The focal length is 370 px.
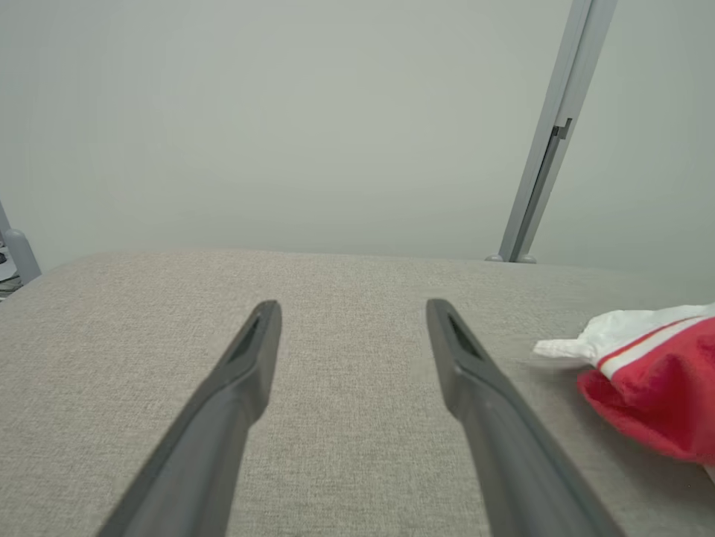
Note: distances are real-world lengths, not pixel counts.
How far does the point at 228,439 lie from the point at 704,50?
33.95 inches

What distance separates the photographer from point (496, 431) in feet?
0.214

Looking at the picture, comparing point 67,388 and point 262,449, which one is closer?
point 262,449

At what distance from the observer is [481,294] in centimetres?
35.7

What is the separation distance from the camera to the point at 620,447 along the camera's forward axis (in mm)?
209

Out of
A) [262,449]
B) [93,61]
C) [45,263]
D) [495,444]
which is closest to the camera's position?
[495,444]

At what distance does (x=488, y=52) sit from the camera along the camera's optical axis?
574 mm

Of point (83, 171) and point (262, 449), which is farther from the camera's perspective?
point (83, 171)

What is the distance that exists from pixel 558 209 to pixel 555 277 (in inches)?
14.52

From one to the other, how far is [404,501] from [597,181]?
718mm

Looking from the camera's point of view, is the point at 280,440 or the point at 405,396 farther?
the point at 405,396

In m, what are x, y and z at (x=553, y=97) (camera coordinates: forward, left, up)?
(0.607, -0.325, 0.284)

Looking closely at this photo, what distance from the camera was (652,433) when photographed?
184 millimetres

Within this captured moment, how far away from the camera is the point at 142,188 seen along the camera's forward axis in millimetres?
674

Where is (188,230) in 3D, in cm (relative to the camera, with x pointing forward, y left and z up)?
(71.5, 33.0, 7.4)

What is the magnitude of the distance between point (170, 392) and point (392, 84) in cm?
55.2

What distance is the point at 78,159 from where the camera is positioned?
0.644m

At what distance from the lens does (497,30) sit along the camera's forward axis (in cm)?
55.9

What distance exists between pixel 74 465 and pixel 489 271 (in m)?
0.390

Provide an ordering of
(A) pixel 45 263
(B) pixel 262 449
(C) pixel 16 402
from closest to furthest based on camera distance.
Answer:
1. (B) pixel 262 449
2. (C) pixel 16 402
3. (A) pixel 45 263

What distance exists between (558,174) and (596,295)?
0.385m

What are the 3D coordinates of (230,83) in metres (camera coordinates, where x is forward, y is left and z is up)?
(0.592, 0.203, 0.295)

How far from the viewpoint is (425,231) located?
0.722m
